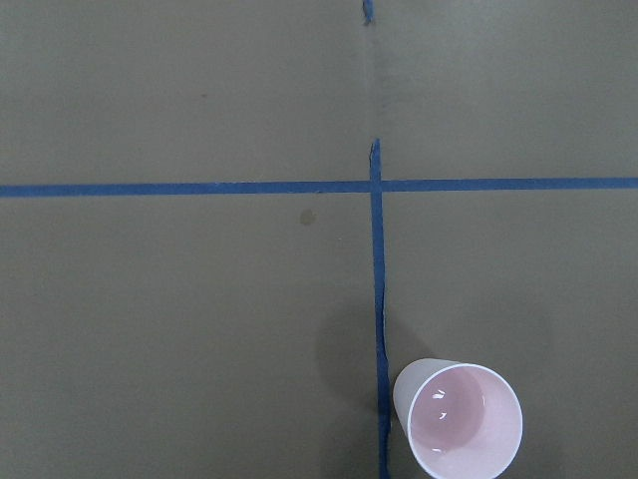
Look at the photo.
Input: What depth does the camera see the spot at pixel (512, 186) at? Measure in centimetres. Just the number.
Output: 40.5
Input: How far apart, point to point, are the spot at pixel (453, 234) and the spot at pixel (198, 315)? Measure in centimetres. Just the number.
Output: 22.3
Input: How far is the spot at pixel (512, 186) to the spot at pixel (508, 459)? Measure in centimetres. Just the number.
Output: 22.1
Input: I need to know which of the spot at pixel (508, 459) and the spot at pixel (198, 315) is farther from the camera.
Output: spot at pixel (198, 315)
Input: Tell me the distance from the viewpoint to the spot at pixel (453, 234). Measure in centimetres. Just the number.
Output: 39.7
Input: The spot at pixel (166, 331) is how far from the camera? Measure in centimetres. Just the number.
Output: 37.1
Input: In this photo, does the spot at pixel (273, 456) lie less than 19 cm from the point the shot was taken from?
Output: no
Input: Compute the depth of the spot at pixel (542, 380) in camera coordinates. Measure in centimetres. Just the number.
Output: 39.1
